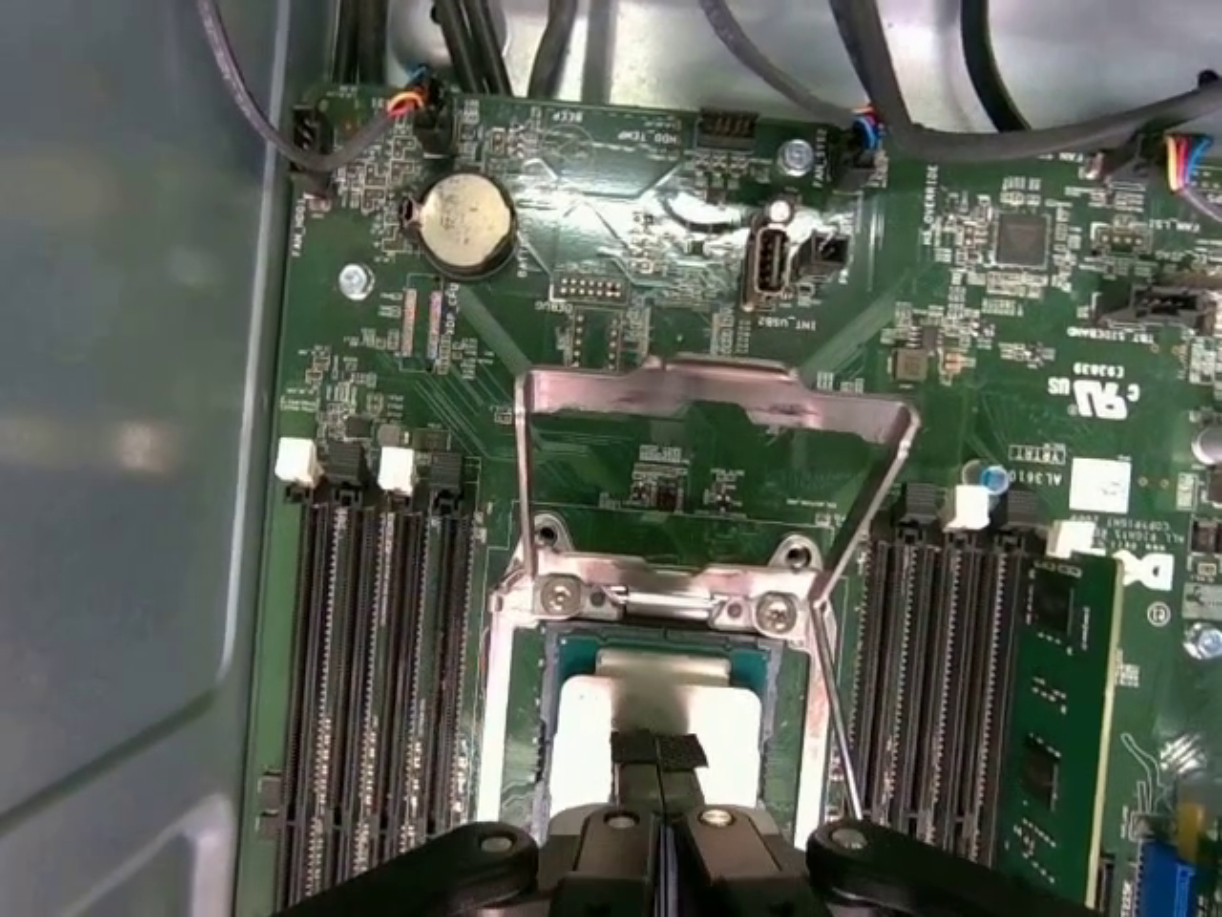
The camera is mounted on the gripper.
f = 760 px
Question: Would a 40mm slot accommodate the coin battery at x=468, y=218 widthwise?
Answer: Yes

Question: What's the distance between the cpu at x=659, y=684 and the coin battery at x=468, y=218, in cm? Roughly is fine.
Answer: 11cm

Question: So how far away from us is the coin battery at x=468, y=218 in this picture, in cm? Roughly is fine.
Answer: 16cm

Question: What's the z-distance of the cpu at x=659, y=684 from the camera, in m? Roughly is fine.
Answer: 0.16m

